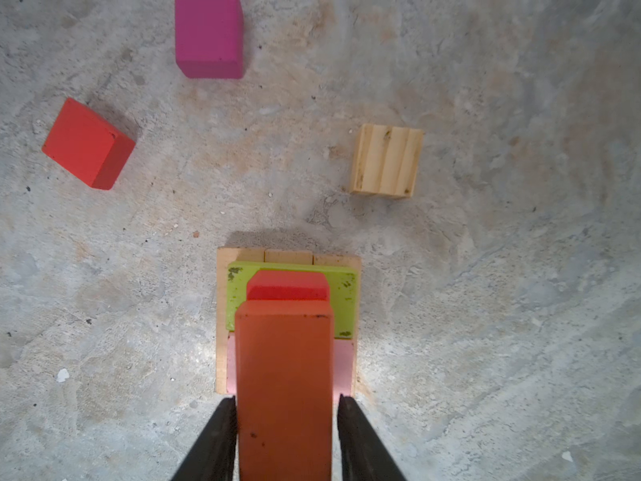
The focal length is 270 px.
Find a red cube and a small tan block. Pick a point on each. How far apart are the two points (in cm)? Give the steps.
Red cube: at (85, 144), depth ~ 13.5 cm
Small tan block: at (387, 149), depth ~ 13.1 cm
Difference across the image ~ 15.0 cm
Depth difference = 13.5 - 13.1 = 0.4 cm
Distance = sqrt(difference across the image**2 + depth difference**2) = sqrt(15.0**2 + 0.4**2) = 15.0 cm
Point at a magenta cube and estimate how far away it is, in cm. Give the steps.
Position in the image: (208, 21)
Edges: (175, 39), (242, 39)
Size in the image = 242 - 175 = 67 px
True size ~ 3.2 cm
Distance from the camera = focal length * true size / size in the image = 270 * 3.2 / 67 = 12.9 cm
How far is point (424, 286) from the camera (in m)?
0.151
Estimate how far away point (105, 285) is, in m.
0.158
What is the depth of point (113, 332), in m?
0.161
